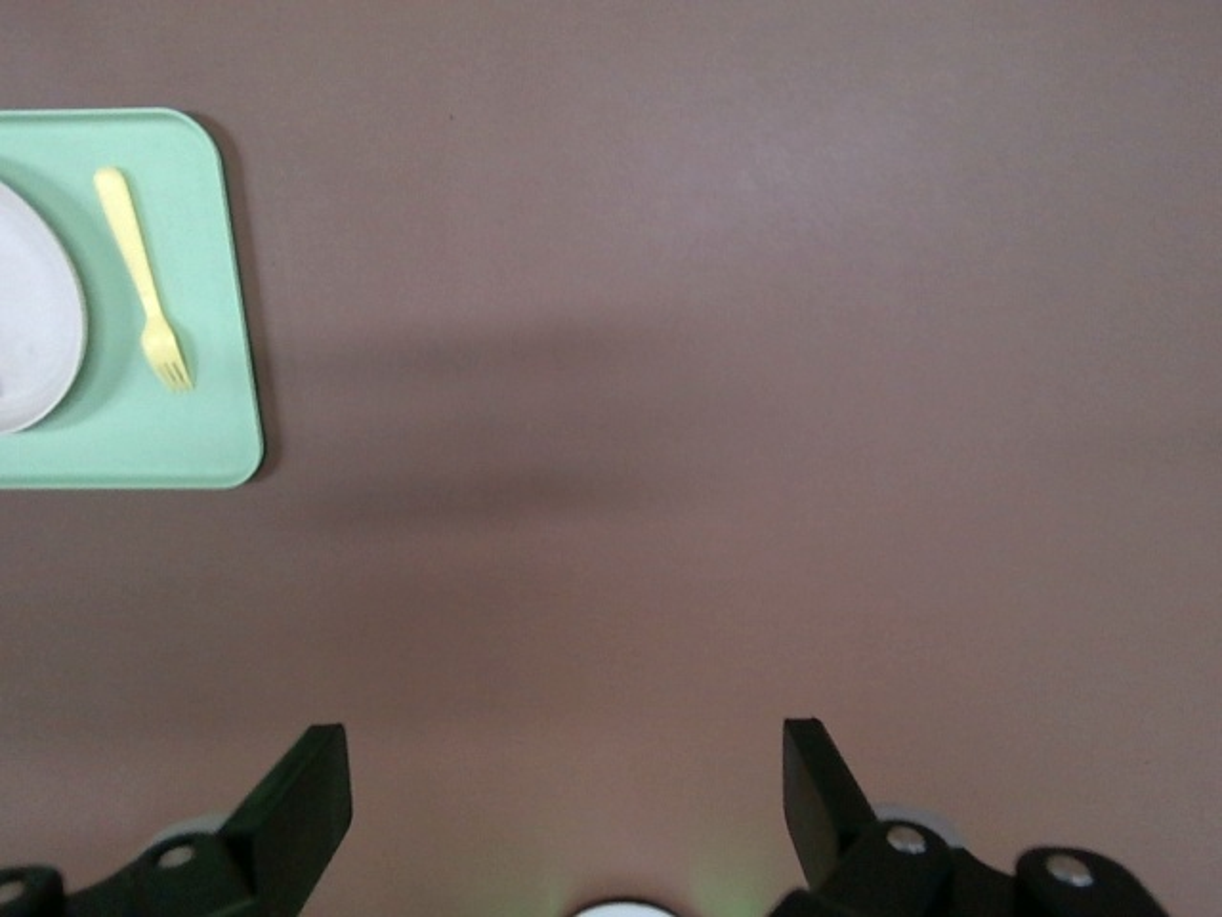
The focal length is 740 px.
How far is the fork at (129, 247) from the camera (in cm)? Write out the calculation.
Real span ≈ 15.3 cm
Endpoints: (105, 169), (174, 387)
Apparent span = √((174 - 105)² + (387 - 169)²) = 229 px
Depth = focal length × real span / apparent span = 740 × 15.3 / 229 = 49.4 cm
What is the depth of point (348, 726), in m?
0.63
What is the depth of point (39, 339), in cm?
53.7
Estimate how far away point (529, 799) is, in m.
0.64
